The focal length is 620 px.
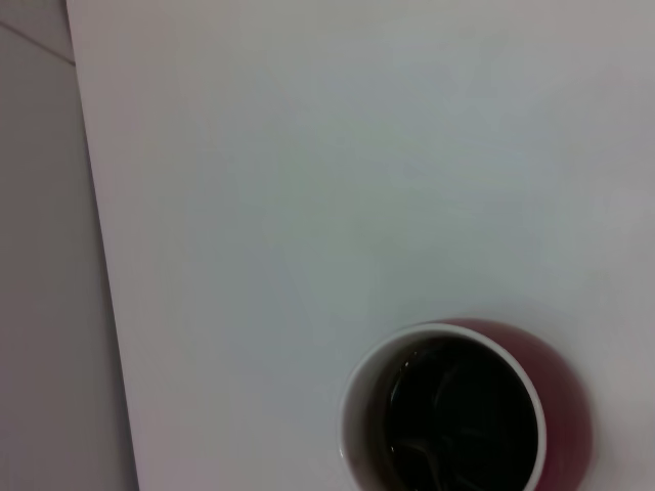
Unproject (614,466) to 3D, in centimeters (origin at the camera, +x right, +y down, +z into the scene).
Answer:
(12.7, 9.5, 27.1)

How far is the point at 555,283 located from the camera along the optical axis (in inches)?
11.71

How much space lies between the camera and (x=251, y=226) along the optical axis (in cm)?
39.6

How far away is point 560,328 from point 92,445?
290 millimetres

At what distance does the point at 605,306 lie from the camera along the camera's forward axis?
0.285 m

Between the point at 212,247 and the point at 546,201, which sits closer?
the point at 546,201

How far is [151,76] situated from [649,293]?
36.6cm

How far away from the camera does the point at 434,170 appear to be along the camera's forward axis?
0.340m

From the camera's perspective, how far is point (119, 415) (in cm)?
42.6

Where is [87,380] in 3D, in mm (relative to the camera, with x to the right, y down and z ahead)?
(-154, 87, 415)

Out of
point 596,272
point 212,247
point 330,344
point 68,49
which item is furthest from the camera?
point 68,49

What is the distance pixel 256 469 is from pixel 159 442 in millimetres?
78

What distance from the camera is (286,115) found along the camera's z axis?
1.312ft

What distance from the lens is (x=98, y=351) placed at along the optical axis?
43.3 centimetres

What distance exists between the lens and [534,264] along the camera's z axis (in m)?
0.304

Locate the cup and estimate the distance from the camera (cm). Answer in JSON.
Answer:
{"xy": [450, 409], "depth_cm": 30.3}

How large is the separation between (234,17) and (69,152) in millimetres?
166

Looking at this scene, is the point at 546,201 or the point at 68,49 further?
the point at 68,49
